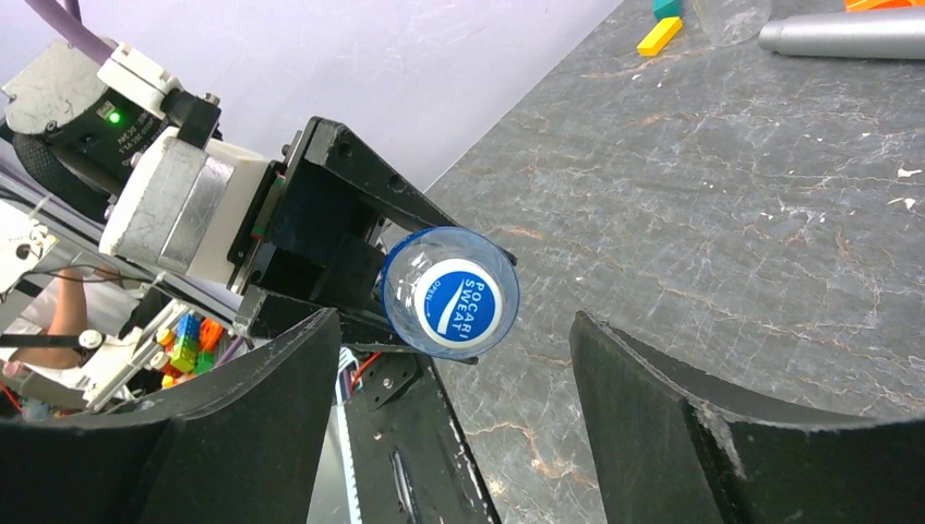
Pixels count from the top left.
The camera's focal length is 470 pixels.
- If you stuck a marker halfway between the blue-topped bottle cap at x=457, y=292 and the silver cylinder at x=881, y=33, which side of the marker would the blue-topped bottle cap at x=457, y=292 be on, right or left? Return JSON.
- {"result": "left"}
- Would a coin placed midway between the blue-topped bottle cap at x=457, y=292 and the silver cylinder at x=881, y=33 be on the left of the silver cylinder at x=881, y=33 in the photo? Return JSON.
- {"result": "yes"}
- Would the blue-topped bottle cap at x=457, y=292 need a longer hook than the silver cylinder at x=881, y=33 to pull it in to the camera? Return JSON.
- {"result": "no"}
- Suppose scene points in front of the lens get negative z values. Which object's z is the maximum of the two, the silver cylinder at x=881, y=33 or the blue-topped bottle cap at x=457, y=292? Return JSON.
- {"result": "the blue-topped bottle cap"}
